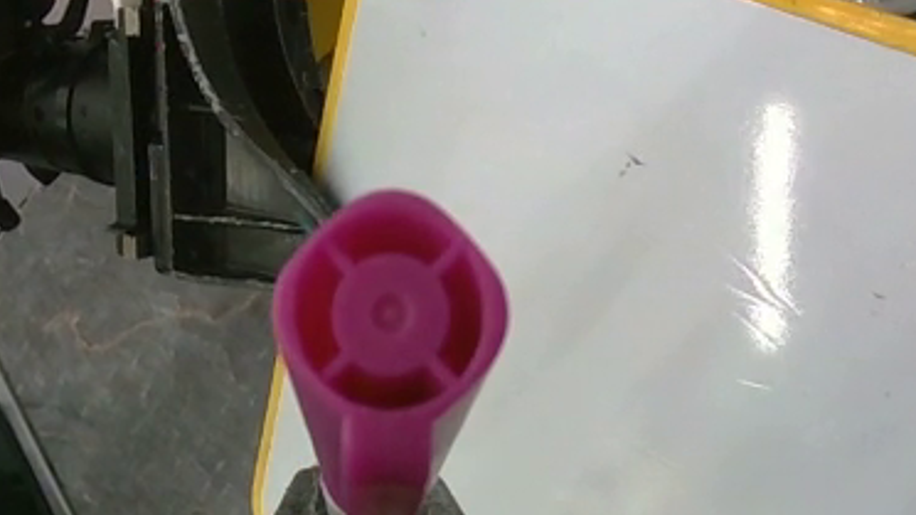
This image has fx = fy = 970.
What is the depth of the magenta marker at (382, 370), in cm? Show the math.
True size ~ 1.3 cm
Edges: (273, 318), (466, 411)
Apparent size = sqrt((466 - 273)**2 + (411 - 318)**2) = 214 px
Depth = focal length * true size / apparent size = 970 * 1.3 / 214 = 5.9 cm
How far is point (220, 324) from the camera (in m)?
0.550
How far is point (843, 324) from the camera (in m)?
0.193
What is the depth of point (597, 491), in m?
0.247
